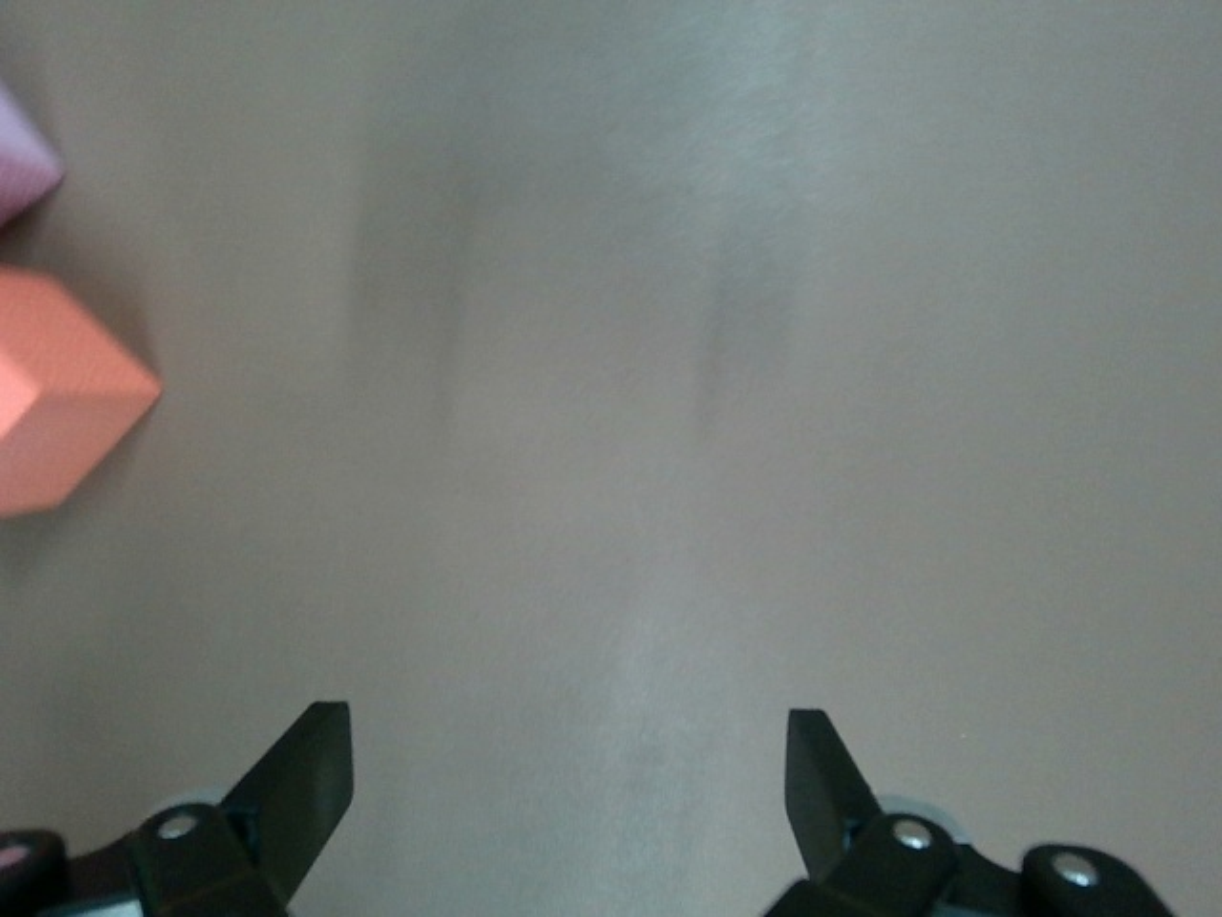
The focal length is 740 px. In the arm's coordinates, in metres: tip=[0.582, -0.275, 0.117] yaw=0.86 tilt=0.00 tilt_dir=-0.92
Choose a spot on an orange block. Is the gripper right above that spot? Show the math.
Orange block: pixel (73, 390)
Going straight down, the gripper lands at: (590, 599)
Gap right in the picture: about -0.162 m
Gap up in the picture: about 0.084 m
Picture right, in the arm's axes = (cos(yaw), sin(yaw)) = (cos(0.86), sin(0.86)) = (0.652, 0.758)
Picture up, in the arm's axes = (-sin(yaw), cos(yaw)) = (-0.758, 0.652)
Move = gap right * picture right + gap up * picture up = -0.162 * (0.652, 0.758) + 0.084 * (-0.758, 0.652) = (-0.169, -0.068) m
Target = tip + move = (0.582, -0.275) + (-0.169, -0.068) = (0.413, -0.343) m
Distance to move = sqrt((-0.169)^2 + (-0.068)^2) = 0.182 m
Lined up (within 0.02 m)? 0.182 >= 0.02, so no
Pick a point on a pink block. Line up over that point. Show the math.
Pink block: pixel (31, 170)
Going straight down, the gripper lands at: (590, 599)
Gap right in the picture: about -0.194 m
Gap up in the picture: about 0.163 m
Picture right, in the arm's axes = (cos(yaw), sin(yaw)) = (cos(0.86), sin(0.86)) = (0.652, 0.758)
Picture up, in the arm's axes = (-sin(yaw), cos(yaw)) = (-0.758, 0.652)
Move = gap right * picture right + gap up * picture up = -0.194 * (0.652, 0.758) + 0.163 * (-0.758, 0.652) = (-0.250, -0.041) m
Target = tip + move = (0.582, -0.275) + (-0.250, -0.041) = (0.332, -0.316) m
Distance to move = sqrt((-0.250)^2 + (-0.041)^2) = 0.253 m
Already lined up (within 0.02 m)? 0.253 >= 0.02, so no
